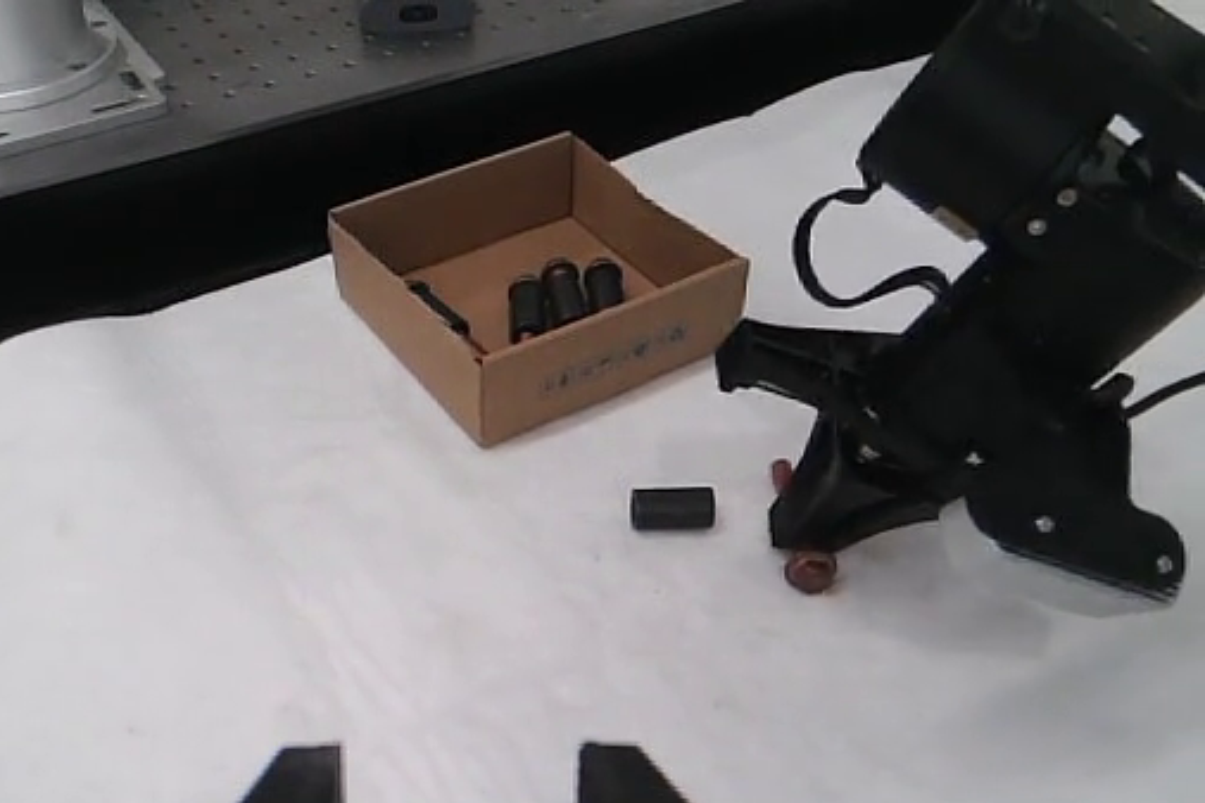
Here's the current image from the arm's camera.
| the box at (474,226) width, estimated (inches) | 6.1 |
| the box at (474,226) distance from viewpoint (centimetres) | 62.0 |
